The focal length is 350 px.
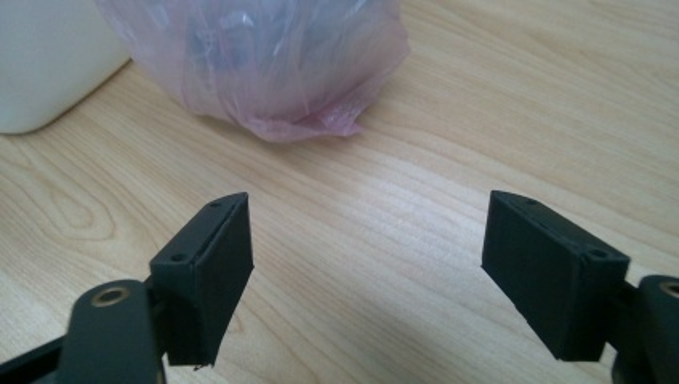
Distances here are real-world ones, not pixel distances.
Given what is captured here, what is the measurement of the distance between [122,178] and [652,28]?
329 mm

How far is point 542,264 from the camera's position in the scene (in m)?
0.08

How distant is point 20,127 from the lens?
7.22 inches

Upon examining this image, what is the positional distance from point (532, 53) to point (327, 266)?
18.4cm

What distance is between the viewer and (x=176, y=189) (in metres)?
0.17

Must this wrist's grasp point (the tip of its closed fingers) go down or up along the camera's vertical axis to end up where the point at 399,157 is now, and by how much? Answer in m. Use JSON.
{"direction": "up", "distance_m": 0.026}

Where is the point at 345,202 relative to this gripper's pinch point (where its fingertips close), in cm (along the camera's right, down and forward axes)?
(-0.6, -0.4, 5.2)

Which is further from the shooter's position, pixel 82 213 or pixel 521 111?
pixel 521 111

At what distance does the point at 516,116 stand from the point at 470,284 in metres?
0.10

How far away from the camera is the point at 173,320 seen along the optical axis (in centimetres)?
6.7

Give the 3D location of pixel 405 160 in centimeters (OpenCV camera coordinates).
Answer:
(3.4, -1.6, 17.6)

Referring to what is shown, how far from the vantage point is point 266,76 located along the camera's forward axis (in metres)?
0.14

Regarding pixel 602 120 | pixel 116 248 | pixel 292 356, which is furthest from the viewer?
pixel 602 120

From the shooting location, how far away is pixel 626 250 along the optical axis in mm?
150

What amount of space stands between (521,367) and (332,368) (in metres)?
0.07

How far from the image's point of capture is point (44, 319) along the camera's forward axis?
0.14 meters

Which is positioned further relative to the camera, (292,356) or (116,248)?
(116,248)

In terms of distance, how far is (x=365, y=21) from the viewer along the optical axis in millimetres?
141

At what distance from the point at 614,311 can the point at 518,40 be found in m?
0.20

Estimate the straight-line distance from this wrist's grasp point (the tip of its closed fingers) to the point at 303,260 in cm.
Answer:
5.0

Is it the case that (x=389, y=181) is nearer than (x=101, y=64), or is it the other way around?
(x=389, y=181)

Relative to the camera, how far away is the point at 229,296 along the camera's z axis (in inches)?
3.24

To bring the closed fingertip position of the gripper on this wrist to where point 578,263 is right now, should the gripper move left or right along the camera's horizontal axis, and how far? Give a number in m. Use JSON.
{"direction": "right", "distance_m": 0.038}

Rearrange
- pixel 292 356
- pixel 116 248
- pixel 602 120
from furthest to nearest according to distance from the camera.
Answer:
pixel 602 120, pixel 116 248, pixel 292 356

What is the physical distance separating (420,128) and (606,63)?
128 mm

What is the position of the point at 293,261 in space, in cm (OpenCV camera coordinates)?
(-1.9, 3.0, 15.0)

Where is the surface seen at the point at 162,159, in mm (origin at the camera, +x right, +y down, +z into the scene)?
(-90, -17, 178)
